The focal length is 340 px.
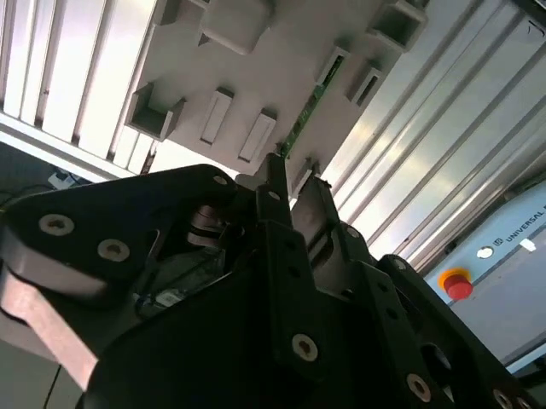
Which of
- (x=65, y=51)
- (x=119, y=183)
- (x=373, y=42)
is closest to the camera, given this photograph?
(x=119, y=183)

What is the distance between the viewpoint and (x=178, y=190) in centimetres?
10.0

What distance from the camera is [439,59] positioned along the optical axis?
12.16 inches

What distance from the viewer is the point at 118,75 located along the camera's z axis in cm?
32.8

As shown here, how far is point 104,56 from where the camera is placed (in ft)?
1.047

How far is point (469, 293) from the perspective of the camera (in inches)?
15.23

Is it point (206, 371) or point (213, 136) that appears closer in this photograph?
point (206, 371)

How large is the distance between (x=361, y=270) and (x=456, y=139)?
0.311 meters

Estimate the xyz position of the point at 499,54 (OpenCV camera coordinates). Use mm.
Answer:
(208, -134, 305)

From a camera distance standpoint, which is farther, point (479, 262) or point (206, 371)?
point (479, 262)

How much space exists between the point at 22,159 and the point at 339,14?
1408mm

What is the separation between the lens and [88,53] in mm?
318

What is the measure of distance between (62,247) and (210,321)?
0.033 metres

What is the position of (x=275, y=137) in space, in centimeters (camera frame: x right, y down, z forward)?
(0.4, -6.6, 34.6)

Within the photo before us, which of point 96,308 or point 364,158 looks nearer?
point 96,308

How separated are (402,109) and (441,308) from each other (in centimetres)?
27.3

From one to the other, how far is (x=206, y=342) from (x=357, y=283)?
4.8 centimetres

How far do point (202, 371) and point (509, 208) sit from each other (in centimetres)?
39.5

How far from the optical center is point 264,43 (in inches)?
11.87

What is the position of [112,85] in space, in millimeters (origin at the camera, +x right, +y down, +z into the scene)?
(-159, -116, 334)

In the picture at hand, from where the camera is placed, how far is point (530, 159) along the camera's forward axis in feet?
1.166

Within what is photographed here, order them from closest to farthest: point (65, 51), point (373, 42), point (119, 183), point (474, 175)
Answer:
point (119, 183) < point (373, 42) < point (65, 51) < point (474, 175)

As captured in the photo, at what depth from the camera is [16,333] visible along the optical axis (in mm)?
77
